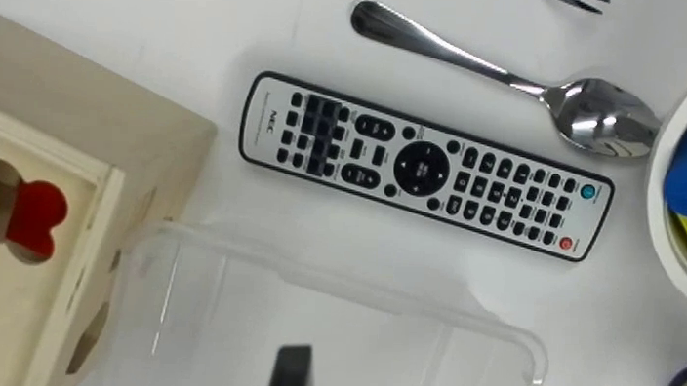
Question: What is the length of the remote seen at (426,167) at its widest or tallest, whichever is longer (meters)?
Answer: I'd put the remote seen at (426,167) at 0.204 meters.

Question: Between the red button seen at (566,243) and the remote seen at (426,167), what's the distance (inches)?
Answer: About 3.6 inches.

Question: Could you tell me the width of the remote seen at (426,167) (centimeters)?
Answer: Best guess: 4.7 centimeters.

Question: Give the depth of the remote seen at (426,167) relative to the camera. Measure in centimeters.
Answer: 37.9 centimeters, roughly.

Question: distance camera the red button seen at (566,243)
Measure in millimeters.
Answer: It's about 399 millimeters away.

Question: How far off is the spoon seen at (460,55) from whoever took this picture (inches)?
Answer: Depth: 14.9 inches.

